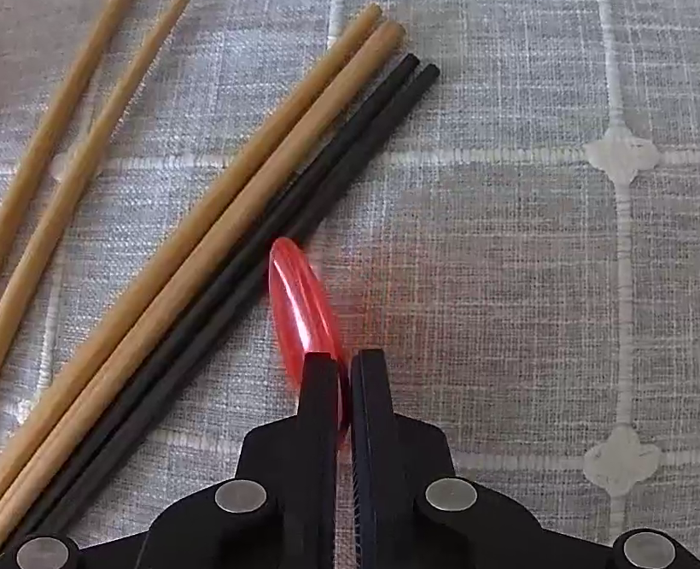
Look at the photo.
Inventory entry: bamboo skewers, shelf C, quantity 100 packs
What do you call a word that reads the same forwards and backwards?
A word that reads the same in both directions is called a palindrome.
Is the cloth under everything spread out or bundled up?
Spread out flat
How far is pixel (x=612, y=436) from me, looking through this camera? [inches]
Approx. 5.0 inches.
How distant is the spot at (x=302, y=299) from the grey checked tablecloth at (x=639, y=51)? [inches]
Approx. 4.1 inches.
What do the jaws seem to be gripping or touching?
A shiny red, rounded object
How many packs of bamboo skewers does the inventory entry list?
The entry lists 100 packs of bamboo skewers.
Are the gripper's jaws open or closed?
Almost fully closed
